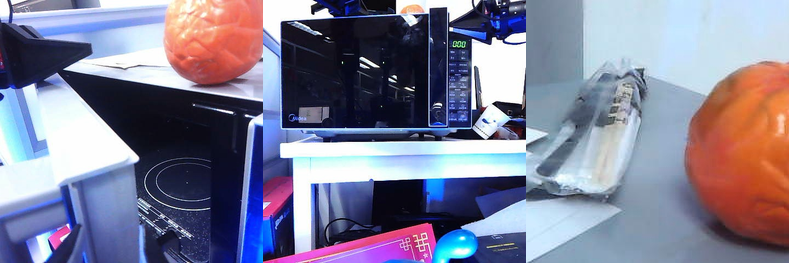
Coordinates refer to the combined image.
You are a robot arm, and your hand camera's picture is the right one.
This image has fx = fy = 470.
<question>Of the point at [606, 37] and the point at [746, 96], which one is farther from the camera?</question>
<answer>The point at [606, 37]</answer>
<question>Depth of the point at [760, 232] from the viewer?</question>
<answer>7.2 inches</answer>
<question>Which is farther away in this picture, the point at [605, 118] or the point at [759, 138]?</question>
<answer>The point at [605, 118]</answer>
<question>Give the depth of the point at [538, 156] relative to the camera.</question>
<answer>10.0 inches</answer>
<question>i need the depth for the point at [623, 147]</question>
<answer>10.2 inches</answer>
